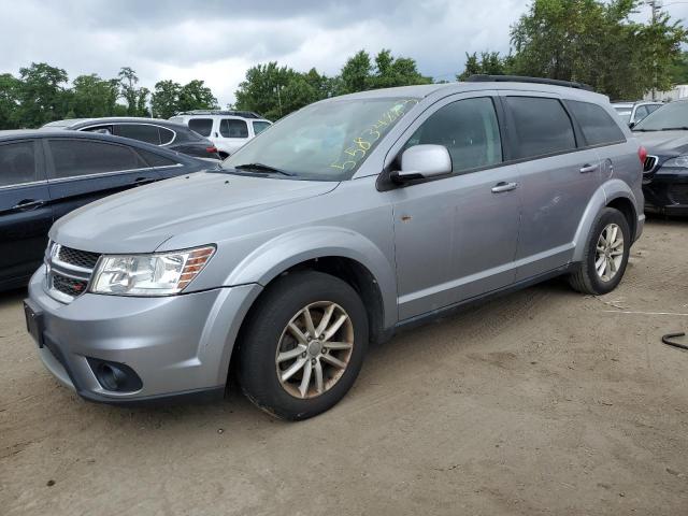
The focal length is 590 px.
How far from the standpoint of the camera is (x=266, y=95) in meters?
51.1

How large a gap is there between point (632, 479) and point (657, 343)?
68.4 inches

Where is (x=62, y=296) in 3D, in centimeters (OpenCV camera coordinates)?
(-135, 18, 283)

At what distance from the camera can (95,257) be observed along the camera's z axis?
272 centimetres

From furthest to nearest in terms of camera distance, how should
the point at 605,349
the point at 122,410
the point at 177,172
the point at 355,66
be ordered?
the point at 355,66 > the point at 177,172 > the point at 605,349 > the point at 122,410

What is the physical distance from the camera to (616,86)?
31.2 metres

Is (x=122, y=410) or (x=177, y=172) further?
(x=177, y=172)

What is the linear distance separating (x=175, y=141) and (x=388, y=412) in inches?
284

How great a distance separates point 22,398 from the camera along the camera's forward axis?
3.34 meters

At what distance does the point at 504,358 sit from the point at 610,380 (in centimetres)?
62

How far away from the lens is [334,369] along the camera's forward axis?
310 cm

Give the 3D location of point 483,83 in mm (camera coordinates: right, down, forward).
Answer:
(956, -1200, 4055)

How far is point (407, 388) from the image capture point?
337 cm

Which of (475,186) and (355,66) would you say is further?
(355,66)

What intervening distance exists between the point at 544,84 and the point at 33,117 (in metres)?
75.3

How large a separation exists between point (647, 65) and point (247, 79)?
33169 mm

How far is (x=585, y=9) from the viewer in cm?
3091

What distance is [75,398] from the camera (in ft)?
10.8

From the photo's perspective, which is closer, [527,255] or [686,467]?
[686,467]

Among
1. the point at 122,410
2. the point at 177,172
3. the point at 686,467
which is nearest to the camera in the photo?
the point at 686,467

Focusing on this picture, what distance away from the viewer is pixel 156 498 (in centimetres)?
244

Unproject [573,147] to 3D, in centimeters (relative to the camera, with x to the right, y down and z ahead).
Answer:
(172, -83, 443)

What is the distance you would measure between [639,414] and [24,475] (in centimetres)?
295
